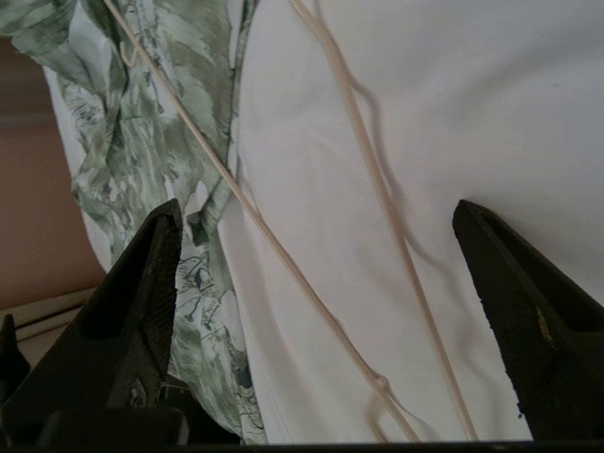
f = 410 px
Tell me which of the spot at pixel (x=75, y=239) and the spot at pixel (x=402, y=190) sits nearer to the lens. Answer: The spot at pixel (x=402, y=190).
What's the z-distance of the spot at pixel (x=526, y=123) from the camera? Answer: 10.2 centimetres.
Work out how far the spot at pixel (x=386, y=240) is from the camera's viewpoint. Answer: 15.0 centimetres.
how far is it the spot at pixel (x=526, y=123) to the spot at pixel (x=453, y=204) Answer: 3.1 centimetres.
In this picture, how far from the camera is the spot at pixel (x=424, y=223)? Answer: 13.5 centimetres.
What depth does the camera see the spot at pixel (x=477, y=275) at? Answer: 10.7 centimetres.
